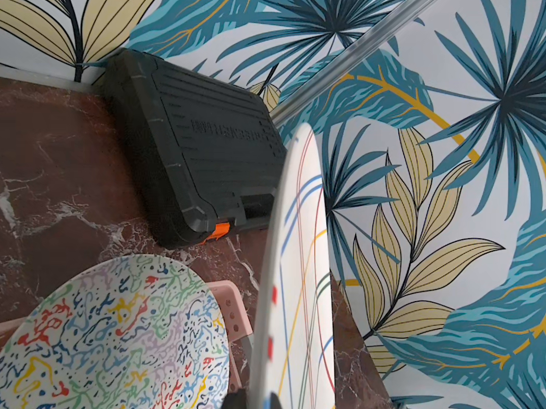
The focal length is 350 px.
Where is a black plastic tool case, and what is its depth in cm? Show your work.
Position in the image: (199, 136)
Edge pixels: (174, 65), (232, 231)
Span in the image = √((232 − 174)² + (231 − 65)²) = 176 px
Actual span ≈ 26.8 cm
Depth = focal length × actual span / span in the image = 350 × 26.8 / 176 = 53.3 cm
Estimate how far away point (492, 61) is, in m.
0.68
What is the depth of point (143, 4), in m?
0.47
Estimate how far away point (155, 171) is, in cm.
46.6
